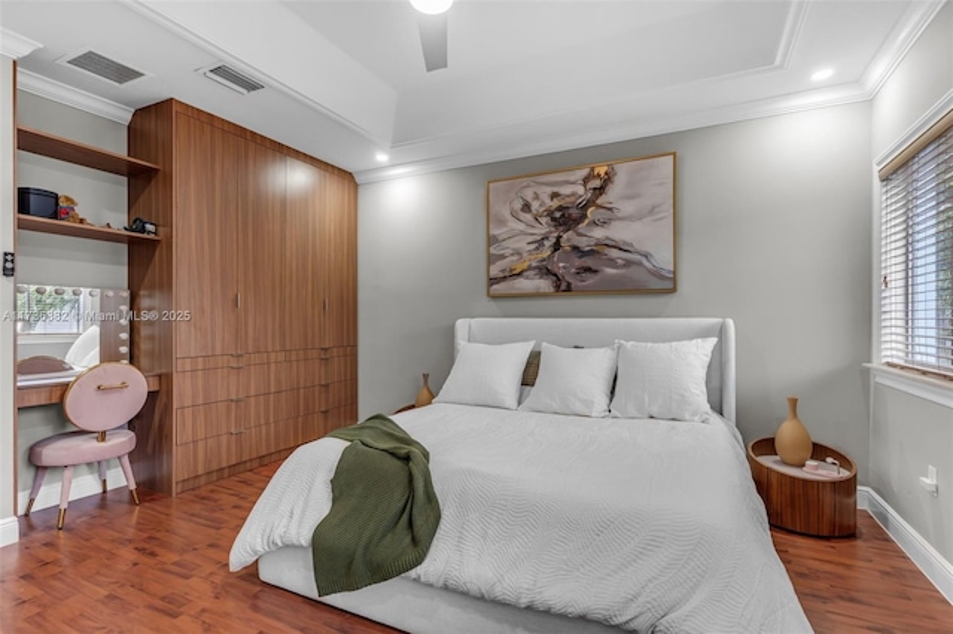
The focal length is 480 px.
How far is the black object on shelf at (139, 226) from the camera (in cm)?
324.2
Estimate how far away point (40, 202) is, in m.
2.777
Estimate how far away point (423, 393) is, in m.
4.094
